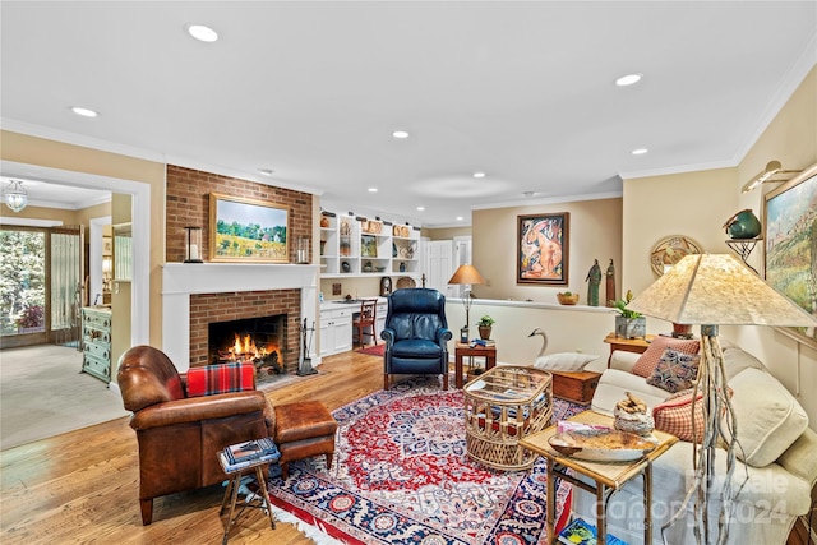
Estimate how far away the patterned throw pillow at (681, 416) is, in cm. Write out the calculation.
Endpoints: (688, 390), (688, 442)
Actual size ~ 25.2 cm
Apparent size = 442 - 390 = 52 px
Focal length ~ 380 px
Depth = focal length * actual size / apparent size = 380 * 25.2 / 52 = 184.2 cm
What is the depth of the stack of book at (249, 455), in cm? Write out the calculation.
Endpoints: (219, 461), (277, 447)
Actual size ~ 31.3 cm
Apparent size = sqrt((277 - 219)**2 + (461 - 447)**2) = 60 px
Depth = focal length * actual size / apparent size = 380 * 31.3 / 60 = 198.2 cm
